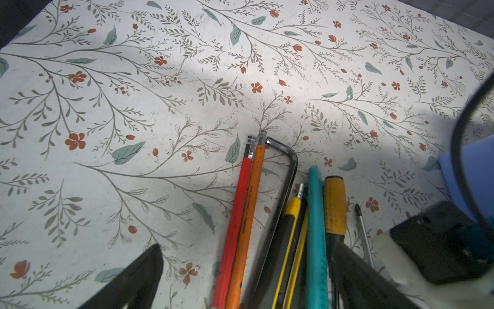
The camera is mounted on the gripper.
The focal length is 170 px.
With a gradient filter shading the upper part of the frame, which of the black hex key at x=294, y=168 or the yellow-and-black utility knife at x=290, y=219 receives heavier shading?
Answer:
The black hex key
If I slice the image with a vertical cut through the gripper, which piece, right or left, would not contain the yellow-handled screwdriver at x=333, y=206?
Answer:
Left
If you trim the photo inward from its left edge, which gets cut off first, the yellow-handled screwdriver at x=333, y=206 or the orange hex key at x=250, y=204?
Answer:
The orange hex key
